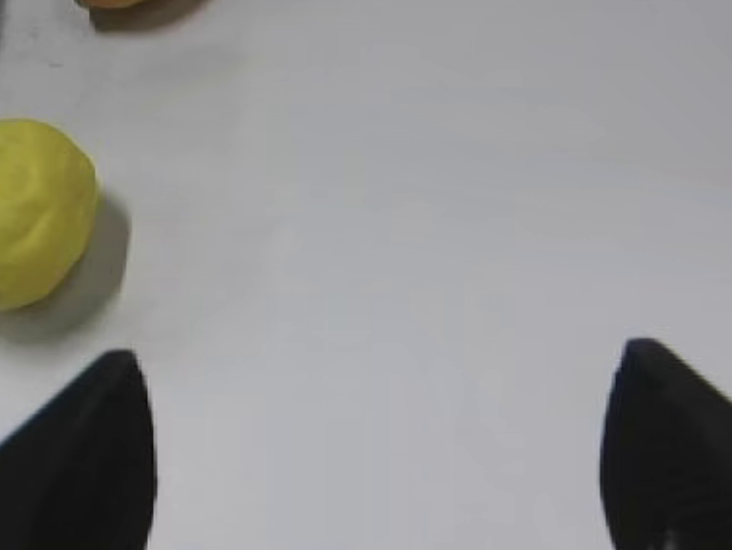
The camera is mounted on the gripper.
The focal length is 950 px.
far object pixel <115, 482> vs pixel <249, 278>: pixel <249, 278>
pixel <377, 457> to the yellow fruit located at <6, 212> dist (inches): 6.2
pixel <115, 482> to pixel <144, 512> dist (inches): 0.5
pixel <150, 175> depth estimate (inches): 16.3
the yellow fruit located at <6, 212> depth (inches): 13.4
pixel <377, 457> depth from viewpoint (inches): 13.5
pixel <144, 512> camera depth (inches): 4.6
